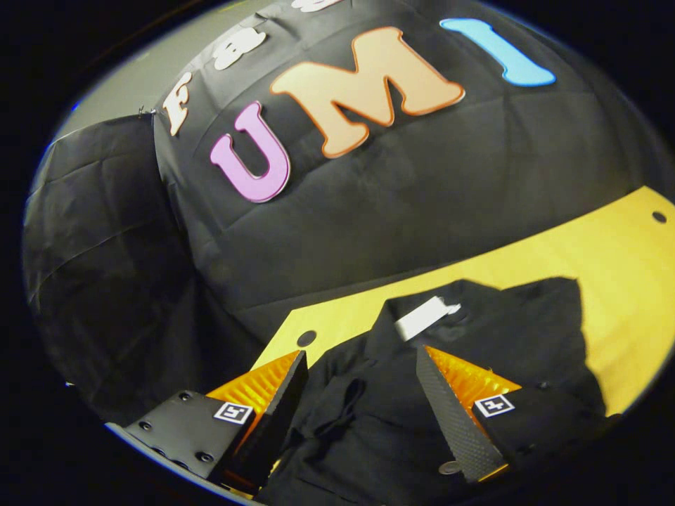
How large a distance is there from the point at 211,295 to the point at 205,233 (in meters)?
0.268

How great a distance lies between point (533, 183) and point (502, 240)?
168mm

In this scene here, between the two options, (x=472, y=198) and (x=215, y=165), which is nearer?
(x=472, y=198)

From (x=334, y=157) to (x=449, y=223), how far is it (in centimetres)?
30.7

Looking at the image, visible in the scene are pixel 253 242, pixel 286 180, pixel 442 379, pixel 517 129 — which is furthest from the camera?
pixel 253 242

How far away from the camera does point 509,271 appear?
0.302m

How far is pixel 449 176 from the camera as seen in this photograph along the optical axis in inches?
16.49

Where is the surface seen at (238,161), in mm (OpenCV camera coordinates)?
(-292, -310, 586)

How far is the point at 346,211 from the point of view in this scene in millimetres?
551

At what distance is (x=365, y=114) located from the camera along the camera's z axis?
40.7 cm

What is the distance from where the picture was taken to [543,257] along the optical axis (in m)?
0.270

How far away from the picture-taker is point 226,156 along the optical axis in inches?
23.26

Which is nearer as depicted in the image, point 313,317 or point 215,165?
point 313,317

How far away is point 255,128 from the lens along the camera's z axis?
1.664 ft

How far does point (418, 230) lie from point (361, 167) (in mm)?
207

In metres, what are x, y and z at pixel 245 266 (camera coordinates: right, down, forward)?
(-0.326, 0.048, 0.777)

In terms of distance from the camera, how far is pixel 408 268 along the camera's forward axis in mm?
571

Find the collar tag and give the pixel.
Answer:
[426, 316]
